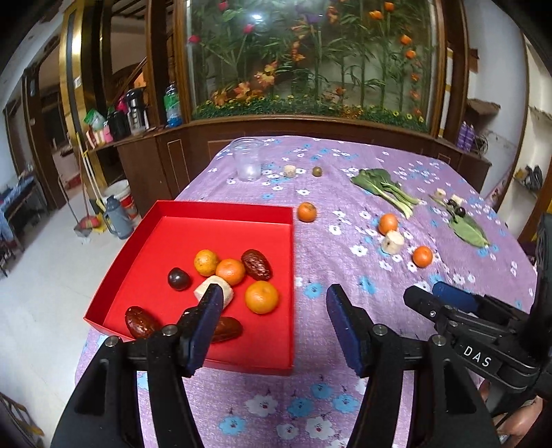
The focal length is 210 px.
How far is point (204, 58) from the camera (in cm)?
102.4
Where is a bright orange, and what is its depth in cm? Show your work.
Pixel: (261, 296)
Opposite edges: (249, 285), (273, 309)
Size in pixels = √((273 - 249)² + (309 - 285)²) = 34 px
Real size ≈ 3.5 cm
Depth = focal length · real size / size in pixels = 210 · 3.5 / 34 = 21.6 cm
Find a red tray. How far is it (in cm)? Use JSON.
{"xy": [167, 240], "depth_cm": 30.1}
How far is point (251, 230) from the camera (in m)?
0.326
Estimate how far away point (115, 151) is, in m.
1.515
